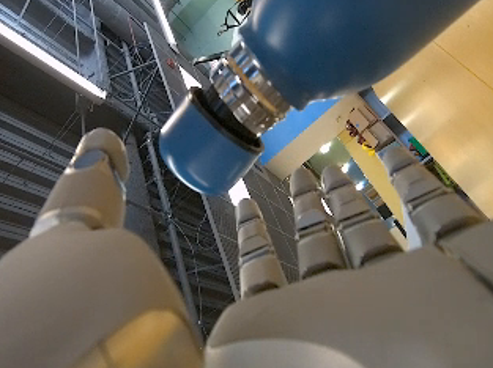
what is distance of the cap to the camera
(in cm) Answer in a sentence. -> I'd say 14.7 cm.
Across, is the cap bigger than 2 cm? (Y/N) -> Y
